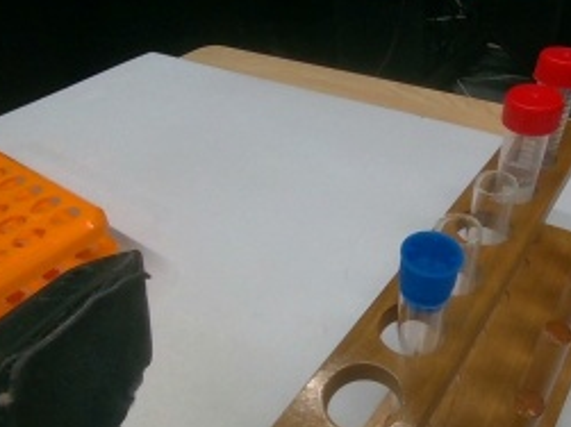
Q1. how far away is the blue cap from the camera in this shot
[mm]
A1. It's roughly 130 millimeters from the lens.

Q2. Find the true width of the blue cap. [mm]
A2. I'd say 14 millimeters.

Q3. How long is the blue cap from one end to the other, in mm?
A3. It measures roughly 20 millimeters.

